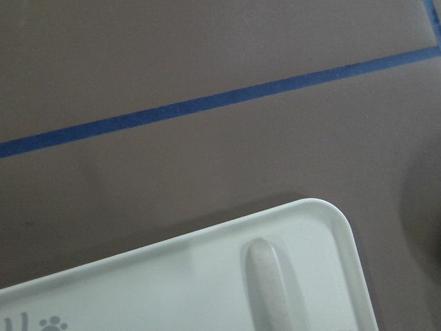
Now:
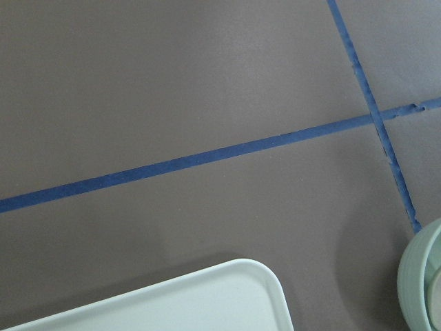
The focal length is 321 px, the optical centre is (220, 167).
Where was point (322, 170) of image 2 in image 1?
[387, 106]
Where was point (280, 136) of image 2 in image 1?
[344, 67]
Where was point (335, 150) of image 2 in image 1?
[401, 85]
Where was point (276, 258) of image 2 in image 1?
[341, 199]
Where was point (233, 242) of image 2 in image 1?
[297, 181]
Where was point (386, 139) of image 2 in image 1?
out of view
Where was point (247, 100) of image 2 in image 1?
[309, 25]
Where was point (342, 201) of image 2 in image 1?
[407, 140]
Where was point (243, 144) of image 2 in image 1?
[306, 75]
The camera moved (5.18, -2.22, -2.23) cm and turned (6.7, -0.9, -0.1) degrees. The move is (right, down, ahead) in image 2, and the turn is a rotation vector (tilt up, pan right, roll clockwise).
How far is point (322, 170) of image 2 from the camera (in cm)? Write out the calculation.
In image 1: (387, 106)
Lens distortion: small
Without the rotation = (387, 106) rotated by (-6.7, 0.9, 0.1) degrees = (391, 144)
Disparity in x = 391 - 322 = 69 px
Pixels from centre = 391 - 220 = 171 px
Depth = (focal length · move right - pixels from centre · move ahead) / disparity = (321 · 5.18 - 171 · (-2.23)) / 69 = (1662.78 - (-381.33)) / 69 = 2044.11 / 69 = 29.6 cm
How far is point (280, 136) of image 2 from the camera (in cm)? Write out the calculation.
In image 1: (344, 67)
Lens distortion: small
Without the rotation = (344, 67) rotated by (-6.7, 0.9, 0.1) degrees = (346, 107)
Disparity in x = 346 - 280 = 66 px
Pixels from centre = 346 - 220 = 126 px
Depth = (focal length · move right - pixels from centre · move ahead) / disparity = (321 · 5.18 - 126 · (-2.23)) / 66 = (1662.78 - (-280.98)) / 66 = 1943.76 / 66 = 29.5 cm
